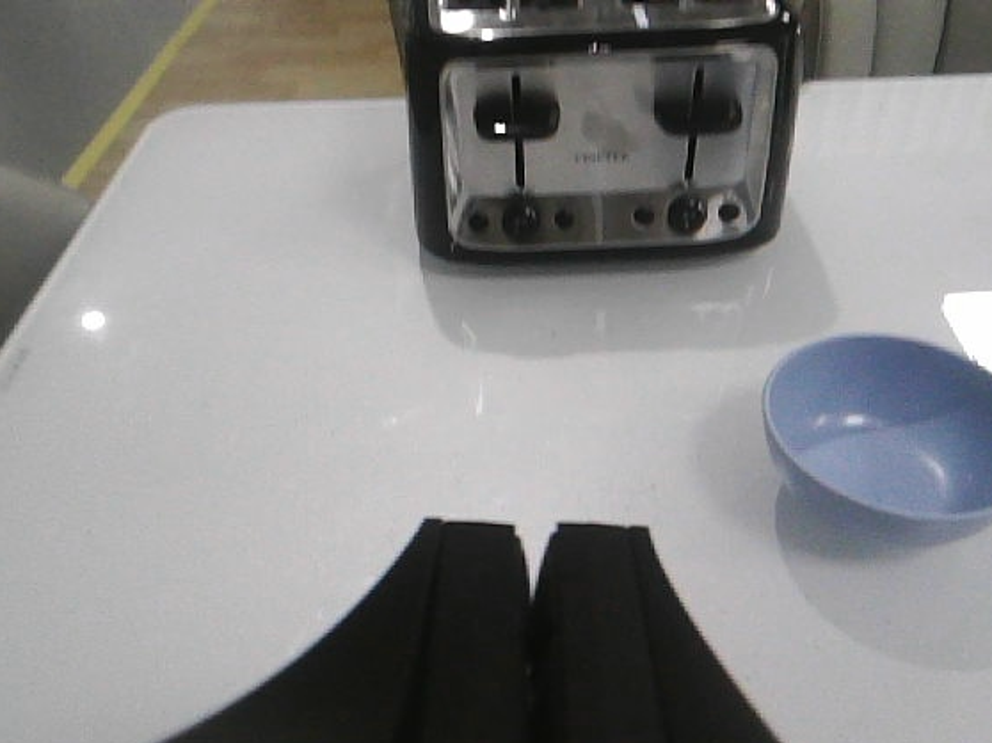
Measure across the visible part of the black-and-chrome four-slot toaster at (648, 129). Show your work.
Physical span ≈ 25.1 cm
Opposite edges: (409, 129), (792, 129)
Span in the image = 792 - 409 = 383 px
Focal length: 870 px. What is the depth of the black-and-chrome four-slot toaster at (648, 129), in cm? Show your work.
Depth = focal length * physical span / span in the image = 870 * 25.1 / 383 = 57.0 cm
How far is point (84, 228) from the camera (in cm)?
69.3
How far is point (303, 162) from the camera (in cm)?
76.4
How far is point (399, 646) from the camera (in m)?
0.09
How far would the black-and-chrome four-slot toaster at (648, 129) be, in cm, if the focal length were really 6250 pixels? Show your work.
Depth = focal length * physical span / span in the image = 6250 * 25.1 / 383 = 409.6 cm
